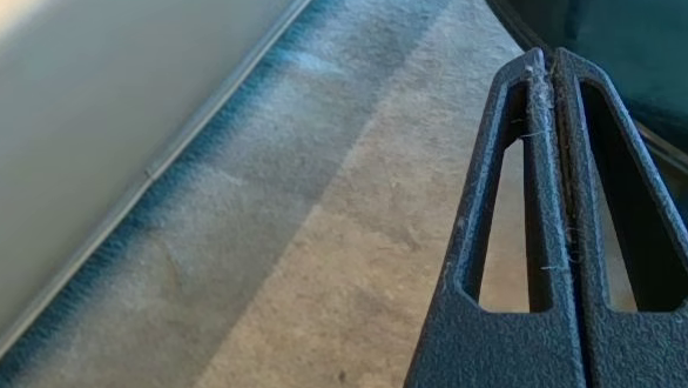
[request] Report the depth value at the spot at [94, 5]. Give it in centimeters. No need to be exact.
[reply] 71cm
[request] I need the actual distance from the spot at [69, 167] to the spot at [181, 175], not the on-screen one. Give it in centimeters. No need to be exact.
[reply] 31cm
[request] what depth is the spot at [152, 209] at
Give it in centimeters. No need to be exact.
[reply] 104cm
[request] Depth order question: does the spot at [137, 40] come after the spot at [181, 175] going away from the camera? (yes/no)
[reply] No
